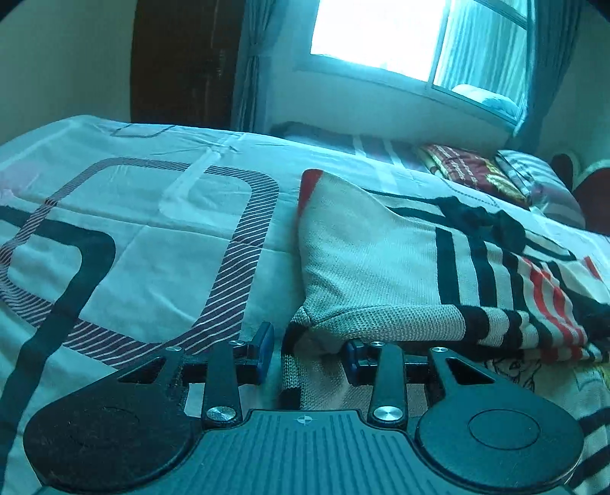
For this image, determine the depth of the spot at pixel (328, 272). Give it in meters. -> I'd say 0.177 meters.
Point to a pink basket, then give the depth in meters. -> The camera can't see the pink basket from here.
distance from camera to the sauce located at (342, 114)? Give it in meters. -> I can't see the sauce here.
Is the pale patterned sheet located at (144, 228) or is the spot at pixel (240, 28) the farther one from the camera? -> The spot at pixel (240, 28), I'd say.
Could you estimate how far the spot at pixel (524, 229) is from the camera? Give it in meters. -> About 0.329 meters.
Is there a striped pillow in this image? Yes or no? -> yes
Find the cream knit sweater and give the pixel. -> (366, 258)
